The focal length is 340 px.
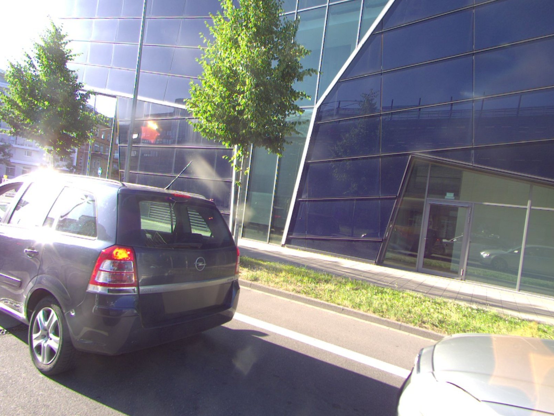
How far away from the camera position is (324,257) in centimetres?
1172

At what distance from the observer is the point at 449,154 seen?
33.5 ft

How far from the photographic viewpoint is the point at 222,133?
7.64 metres

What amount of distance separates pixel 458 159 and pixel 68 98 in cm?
1347

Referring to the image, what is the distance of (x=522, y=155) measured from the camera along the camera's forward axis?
929 cm

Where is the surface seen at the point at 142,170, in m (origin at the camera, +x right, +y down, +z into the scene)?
(-6.96, -1.87, 17.96)

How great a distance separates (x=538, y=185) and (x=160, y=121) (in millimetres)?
15767

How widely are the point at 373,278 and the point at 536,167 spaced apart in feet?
17.4

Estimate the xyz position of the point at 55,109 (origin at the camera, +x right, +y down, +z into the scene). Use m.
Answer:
(-8.03, -3.44, 12.61)

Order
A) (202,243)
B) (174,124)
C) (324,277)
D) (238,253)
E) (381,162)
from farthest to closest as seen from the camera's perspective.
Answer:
(174,124) > (381,162) > (324,277) > (238,253) > (202,243)

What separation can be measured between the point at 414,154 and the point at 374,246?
3.09 metres

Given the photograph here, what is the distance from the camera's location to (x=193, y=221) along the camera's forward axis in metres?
3.24

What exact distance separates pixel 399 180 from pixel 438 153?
1.37 m

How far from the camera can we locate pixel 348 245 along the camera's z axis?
11721 millimetres

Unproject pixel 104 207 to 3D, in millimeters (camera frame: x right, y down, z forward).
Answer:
(-1397, 0, 2795)

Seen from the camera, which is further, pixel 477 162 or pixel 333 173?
pixel 333 173

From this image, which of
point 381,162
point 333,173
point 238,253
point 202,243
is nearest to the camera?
point 202,243

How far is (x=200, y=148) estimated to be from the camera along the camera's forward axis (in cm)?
1577

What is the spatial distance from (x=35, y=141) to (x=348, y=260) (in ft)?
40.4

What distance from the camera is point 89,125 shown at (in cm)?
1464

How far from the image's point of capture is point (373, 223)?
1128cm

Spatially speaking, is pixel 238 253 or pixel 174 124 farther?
pixel 174 124

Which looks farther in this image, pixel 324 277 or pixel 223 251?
pixel 324 277
